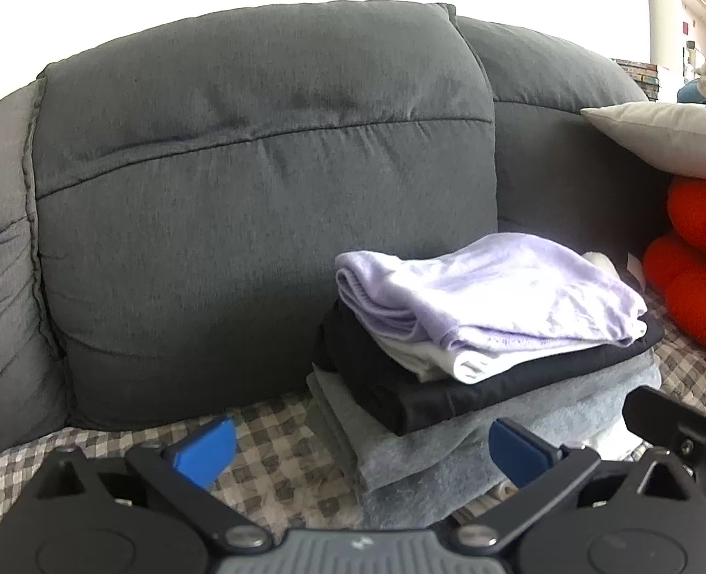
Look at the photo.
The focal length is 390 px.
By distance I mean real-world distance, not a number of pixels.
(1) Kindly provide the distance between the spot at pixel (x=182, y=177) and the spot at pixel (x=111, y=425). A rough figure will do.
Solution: It's about 0.28 meters.
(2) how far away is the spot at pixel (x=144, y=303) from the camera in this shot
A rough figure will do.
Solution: It's 0.35 meters away.
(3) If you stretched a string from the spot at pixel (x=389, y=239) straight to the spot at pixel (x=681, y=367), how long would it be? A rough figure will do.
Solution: I'd say 0.39 meters.
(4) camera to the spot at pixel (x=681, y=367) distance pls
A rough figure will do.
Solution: That's 0.35 meters.
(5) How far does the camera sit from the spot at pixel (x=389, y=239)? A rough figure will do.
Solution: Close to 0.40 meters.
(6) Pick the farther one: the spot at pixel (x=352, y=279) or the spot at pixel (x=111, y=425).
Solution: That would be the spot at pixel (x=111, y=425).
